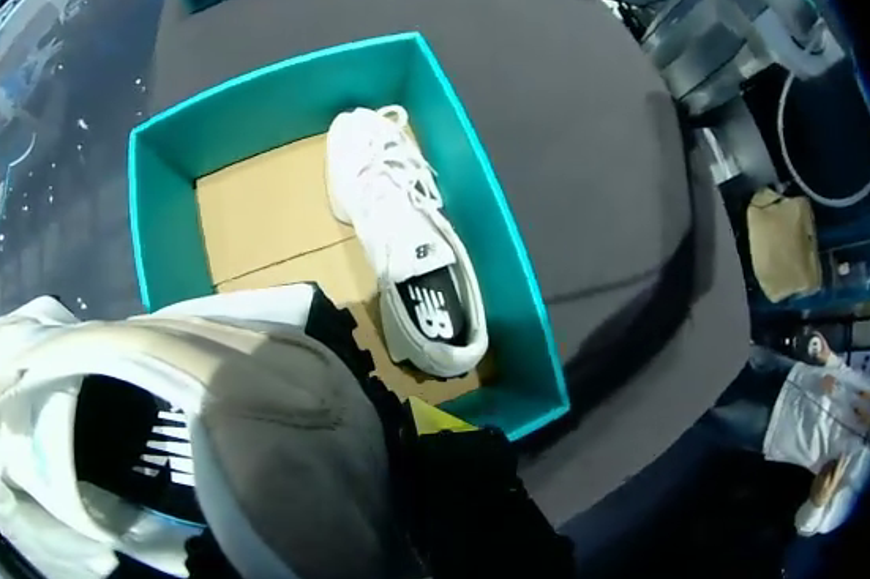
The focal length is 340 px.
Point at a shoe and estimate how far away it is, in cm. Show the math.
Position in the image: (379, 180)
Edges: (367, 257), (448, 225)
Apparent size = √((448 − 367)² + (257 − 225)²) = 87 px
Real size ≈ 7.3 cm
Distance = focal length × real size / apparent size = 340 × 7.3 / 87 = 28.5 cm
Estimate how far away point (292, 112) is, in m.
0.323
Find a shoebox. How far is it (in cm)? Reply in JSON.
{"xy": [229, 207], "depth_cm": 36.5}
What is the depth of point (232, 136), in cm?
31.9
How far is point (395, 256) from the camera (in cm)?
26.3
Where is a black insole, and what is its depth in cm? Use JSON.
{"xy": [428, 295], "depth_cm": 31.6}
